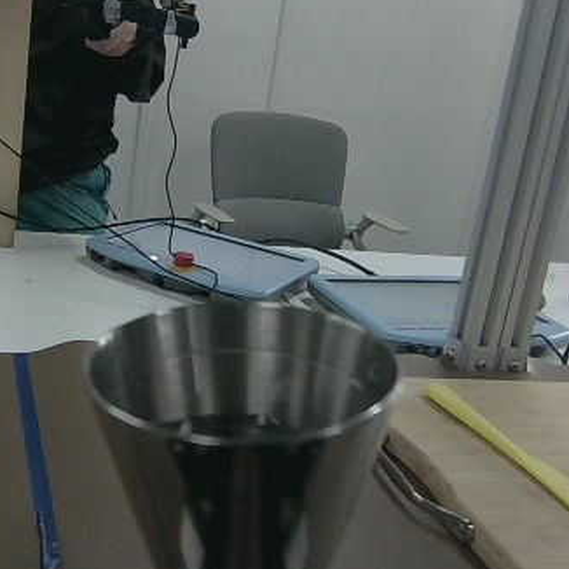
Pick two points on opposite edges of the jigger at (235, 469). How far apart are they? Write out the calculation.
Actual size ≈ 6.0 cm
Opposite edges: (119, 469), (367, 469)
Size in the image = 367 − 119 = 248 px
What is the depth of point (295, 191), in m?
2.369
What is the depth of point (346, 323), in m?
0.227
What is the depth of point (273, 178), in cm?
233.8
